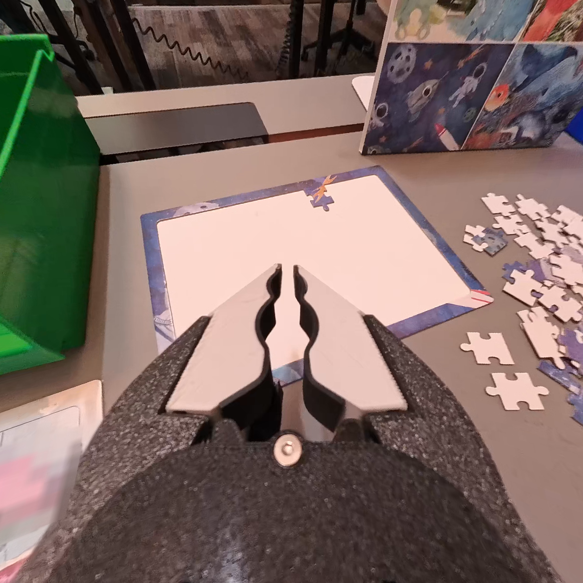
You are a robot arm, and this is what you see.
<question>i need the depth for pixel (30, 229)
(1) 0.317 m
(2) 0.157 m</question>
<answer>2</answer>
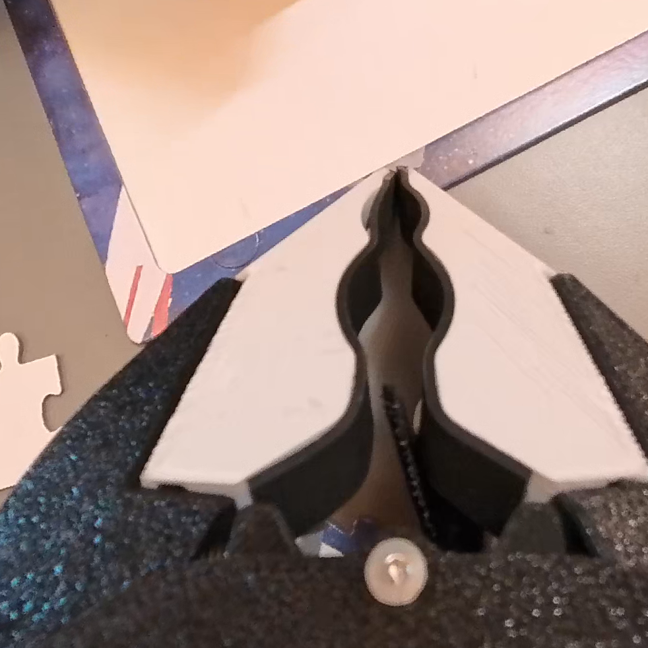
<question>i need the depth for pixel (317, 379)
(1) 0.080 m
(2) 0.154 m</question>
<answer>1</answer>
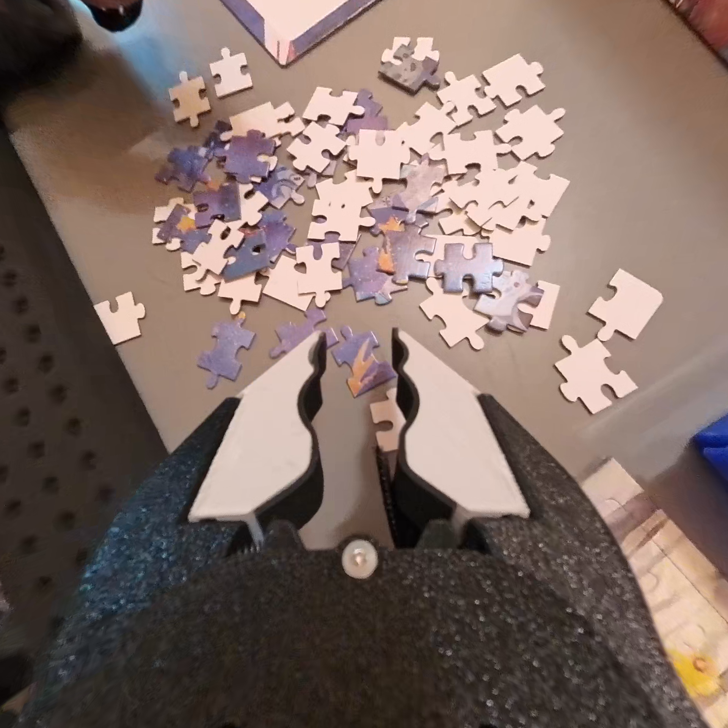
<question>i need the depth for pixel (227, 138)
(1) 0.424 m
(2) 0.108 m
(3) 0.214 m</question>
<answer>3</answer>
